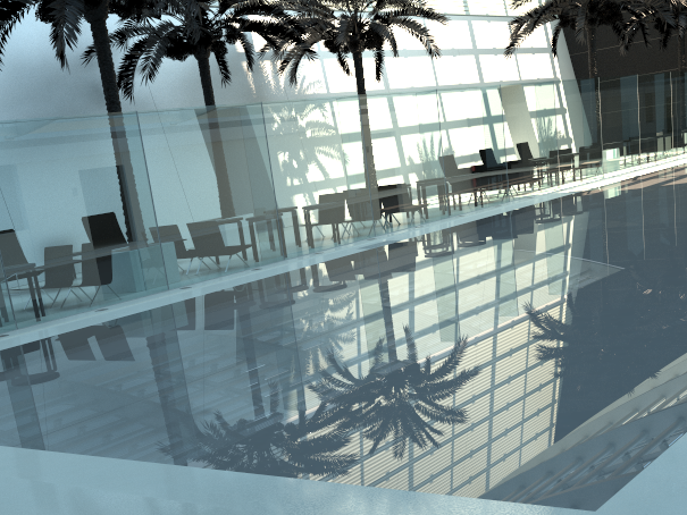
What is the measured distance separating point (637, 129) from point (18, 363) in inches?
956

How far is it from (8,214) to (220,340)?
4524 mm

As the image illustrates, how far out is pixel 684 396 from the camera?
594 centimetres

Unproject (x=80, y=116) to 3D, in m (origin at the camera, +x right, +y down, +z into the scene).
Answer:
(-3.67, -1.92, 14.32)

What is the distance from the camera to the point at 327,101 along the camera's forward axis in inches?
744

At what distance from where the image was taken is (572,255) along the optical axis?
43.4 feet

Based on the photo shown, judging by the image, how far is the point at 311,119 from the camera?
18510 mm

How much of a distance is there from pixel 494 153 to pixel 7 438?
18160 millimetres

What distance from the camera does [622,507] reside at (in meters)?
4.27

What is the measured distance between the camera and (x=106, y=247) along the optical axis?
14492 mm

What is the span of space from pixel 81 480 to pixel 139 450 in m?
0.63

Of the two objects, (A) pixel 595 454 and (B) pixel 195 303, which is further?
(B) pixel 195 303

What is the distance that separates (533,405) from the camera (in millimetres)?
6173

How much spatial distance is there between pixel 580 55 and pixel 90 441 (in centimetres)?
3962

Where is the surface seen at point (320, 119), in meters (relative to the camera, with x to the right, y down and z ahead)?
(-0.42, -2.41, 18.72)

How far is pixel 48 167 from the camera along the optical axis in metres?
13.8

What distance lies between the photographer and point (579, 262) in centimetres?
1248

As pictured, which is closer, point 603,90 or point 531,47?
point 603,90

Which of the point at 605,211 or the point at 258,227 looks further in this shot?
the point at 605,211

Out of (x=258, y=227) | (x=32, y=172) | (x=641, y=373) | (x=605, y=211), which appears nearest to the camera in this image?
(x=641, y=373)

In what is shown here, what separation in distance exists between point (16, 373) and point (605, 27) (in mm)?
36972

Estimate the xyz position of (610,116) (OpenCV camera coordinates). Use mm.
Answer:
(7434, -3804, 29399)

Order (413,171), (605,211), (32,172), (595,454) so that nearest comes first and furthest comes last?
(595,454)
(32,172)
(605,211)
(413,171)
